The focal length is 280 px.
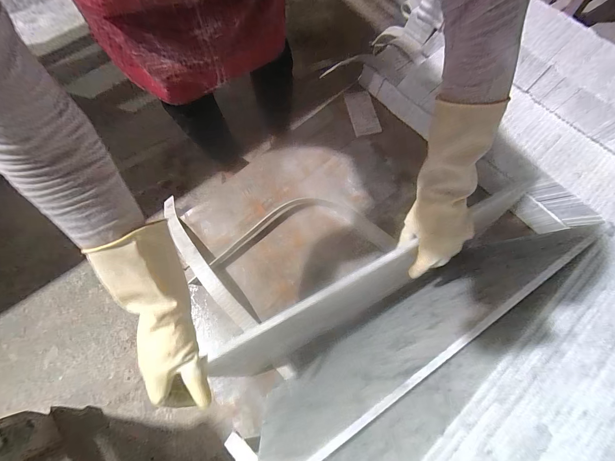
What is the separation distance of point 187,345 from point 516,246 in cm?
58.4

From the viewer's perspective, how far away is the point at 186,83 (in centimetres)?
56.1

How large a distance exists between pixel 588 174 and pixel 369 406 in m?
0.672

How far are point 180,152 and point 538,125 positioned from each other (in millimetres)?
1088

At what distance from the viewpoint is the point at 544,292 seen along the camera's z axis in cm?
38.9

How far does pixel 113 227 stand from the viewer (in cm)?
28.7

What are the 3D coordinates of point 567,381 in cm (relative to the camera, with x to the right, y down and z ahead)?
(32.6, 19.0, 34.9)

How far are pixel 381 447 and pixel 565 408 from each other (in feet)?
0.761

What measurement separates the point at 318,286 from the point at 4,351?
940mm

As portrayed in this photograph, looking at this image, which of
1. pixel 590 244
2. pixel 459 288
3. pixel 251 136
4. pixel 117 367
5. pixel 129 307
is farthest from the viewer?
pixel 251 136

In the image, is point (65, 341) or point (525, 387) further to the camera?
point (65, 341)

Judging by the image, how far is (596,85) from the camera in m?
0.570

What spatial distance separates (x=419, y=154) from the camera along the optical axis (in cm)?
76.3

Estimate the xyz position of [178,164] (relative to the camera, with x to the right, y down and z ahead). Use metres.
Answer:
(-0.485, -0.249, 1.044)

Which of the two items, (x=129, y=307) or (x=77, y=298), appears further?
(x=77, y=298)

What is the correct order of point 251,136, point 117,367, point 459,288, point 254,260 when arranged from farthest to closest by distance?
point 251,136, point 117,367, point 254,260, point 459,288

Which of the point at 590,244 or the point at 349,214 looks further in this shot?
the point at 349,214

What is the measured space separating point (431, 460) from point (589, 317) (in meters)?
0.277

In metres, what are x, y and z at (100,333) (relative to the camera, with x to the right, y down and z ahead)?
(-0.624, 0.311, 0.841)

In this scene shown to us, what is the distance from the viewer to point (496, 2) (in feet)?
0.785

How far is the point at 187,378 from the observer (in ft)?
1.097

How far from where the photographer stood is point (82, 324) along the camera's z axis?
0.845 metres

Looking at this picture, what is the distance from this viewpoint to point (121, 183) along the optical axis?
0.983 feet
